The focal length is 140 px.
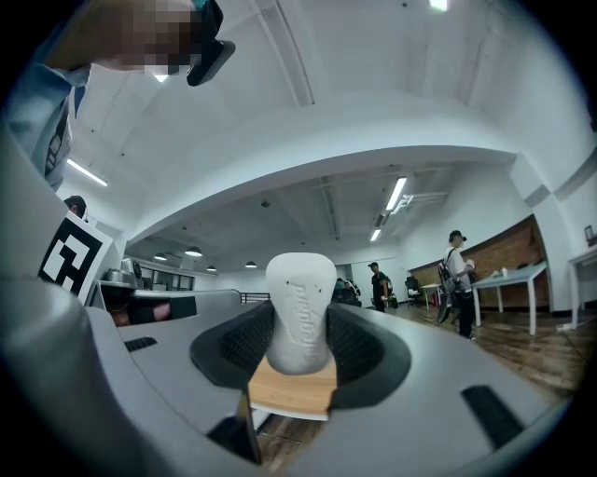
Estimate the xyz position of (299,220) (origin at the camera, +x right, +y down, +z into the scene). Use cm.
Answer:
(-2.8, -48.7, 462.0)

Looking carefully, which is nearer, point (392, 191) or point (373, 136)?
point (373, 136)

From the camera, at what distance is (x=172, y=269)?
5.241 m

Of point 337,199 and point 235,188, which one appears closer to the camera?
point 235,188

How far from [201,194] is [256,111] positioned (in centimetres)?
145.3

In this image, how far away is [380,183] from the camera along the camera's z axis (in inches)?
118.90

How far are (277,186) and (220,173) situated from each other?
0.816 meters

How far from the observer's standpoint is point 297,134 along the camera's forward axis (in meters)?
1.299

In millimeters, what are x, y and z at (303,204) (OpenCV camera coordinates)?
(81, -853, 3863)

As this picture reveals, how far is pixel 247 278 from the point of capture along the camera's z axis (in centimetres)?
642.8

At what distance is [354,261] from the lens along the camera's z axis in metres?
5.749

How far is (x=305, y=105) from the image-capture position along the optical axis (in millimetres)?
1477

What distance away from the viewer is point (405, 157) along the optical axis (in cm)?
97.2

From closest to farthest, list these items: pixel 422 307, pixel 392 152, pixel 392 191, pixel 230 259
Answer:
1. pixel 392 152
2. pixel 392 191
3. pixel 422 307
4. pixel 230 259

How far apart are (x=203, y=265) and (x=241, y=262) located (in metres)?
2.019

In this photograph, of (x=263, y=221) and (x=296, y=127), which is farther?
(x=263, y=221)

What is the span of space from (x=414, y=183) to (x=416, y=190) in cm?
29.5

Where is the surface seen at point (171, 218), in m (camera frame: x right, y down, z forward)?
(-2.004, -0.256, 1.714)

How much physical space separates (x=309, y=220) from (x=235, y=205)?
2348mm

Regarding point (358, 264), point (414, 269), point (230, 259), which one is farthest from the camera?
point (230, 259)

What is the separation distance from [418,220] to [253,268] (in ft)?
23.106

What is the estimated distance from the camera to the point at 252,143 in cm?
151.3

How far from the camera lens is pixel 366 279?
5.421 meters
